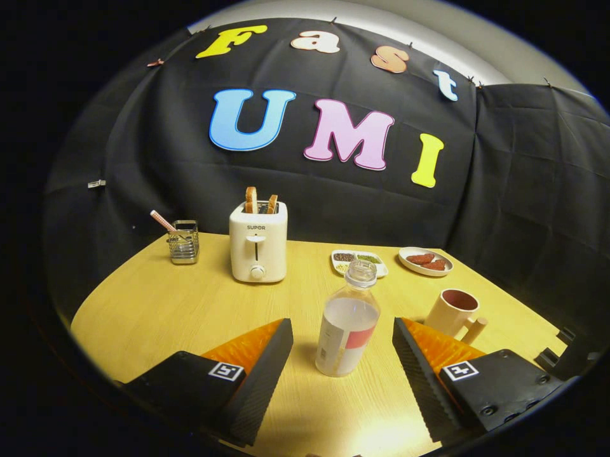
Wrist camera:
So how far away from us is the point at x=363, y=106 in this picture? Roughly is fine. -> Approx. 71 cm.
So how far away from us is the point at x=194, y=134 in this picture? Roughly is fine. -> Approx. 63 cm.
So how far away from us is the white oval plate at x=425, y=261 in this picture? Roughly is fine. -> Approx. 61 cm.
